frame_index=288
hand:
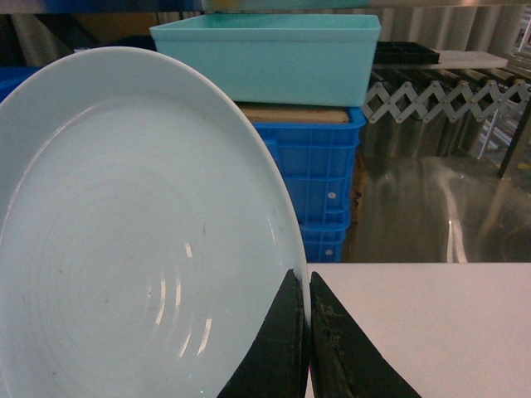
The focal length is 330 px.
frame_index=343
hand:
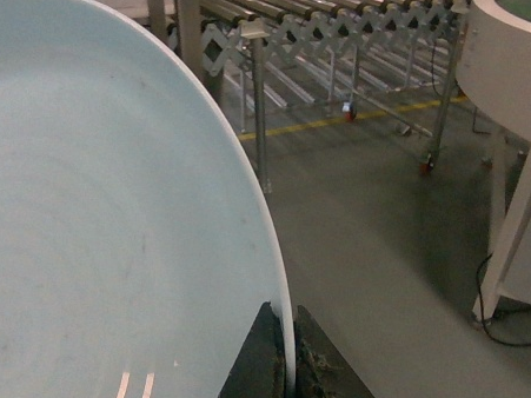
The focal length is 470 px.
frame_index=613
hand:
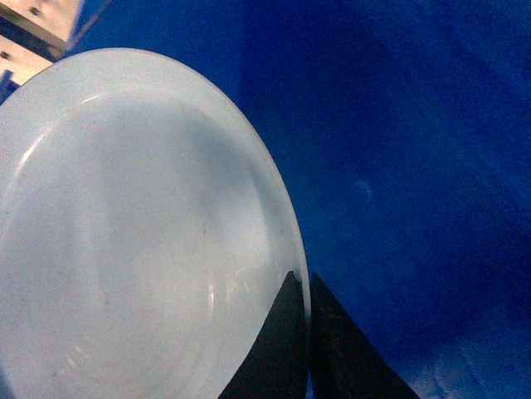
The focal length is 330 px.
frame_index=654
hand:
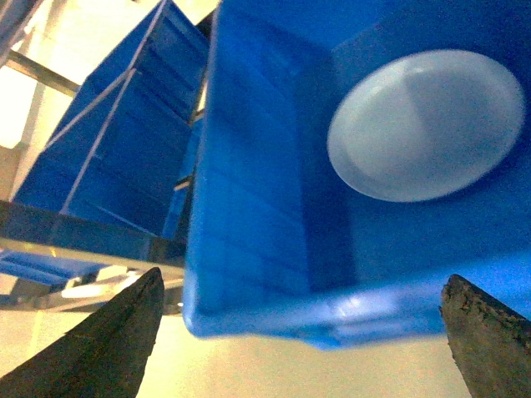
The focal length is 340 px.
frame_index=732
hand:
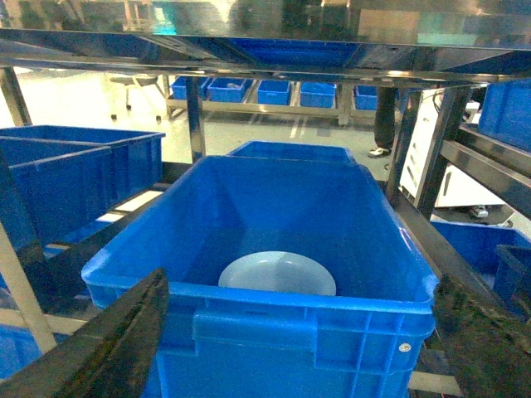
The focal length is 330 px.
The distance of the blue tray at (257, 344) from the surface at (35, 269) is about 36.3 centimeters.
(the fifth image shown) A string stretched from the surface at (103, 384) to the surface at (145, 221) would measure 35.0 centimeters.
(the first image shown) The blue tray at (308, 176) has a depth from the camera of 45.6 centimeters.
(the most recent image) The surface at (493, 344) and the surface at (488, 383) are 1.0 centimeters apart.
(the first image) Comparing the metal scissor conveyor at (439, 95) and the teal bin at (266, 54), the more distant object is the metal scissor conveyor.
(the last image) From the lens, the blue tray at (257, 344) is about 27.5 centimeters away.
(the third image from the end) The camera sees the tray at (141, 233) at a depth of 13.0 centimeters.
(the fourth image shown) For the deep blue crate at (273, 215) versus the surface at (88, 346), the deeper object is the deep blue crate at (273, 215).
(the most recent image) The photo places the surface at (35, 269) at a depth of 45.6 centimeters.
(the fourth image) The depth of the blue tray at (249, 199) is 33.1 centimeters.
